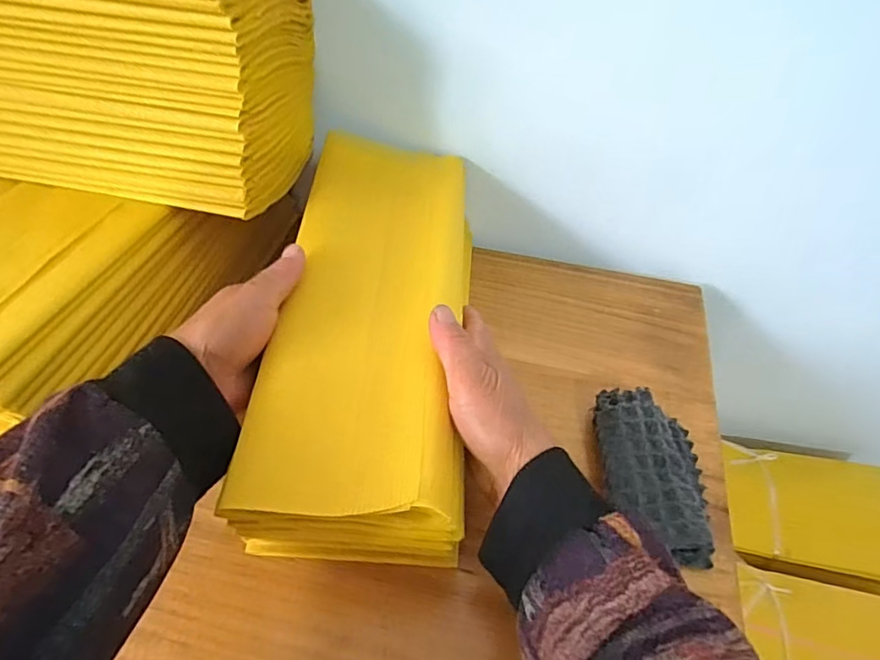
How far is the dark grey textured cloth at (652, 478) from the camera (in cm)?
36.9
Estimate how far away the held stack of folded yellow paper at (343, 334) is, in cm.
38.3
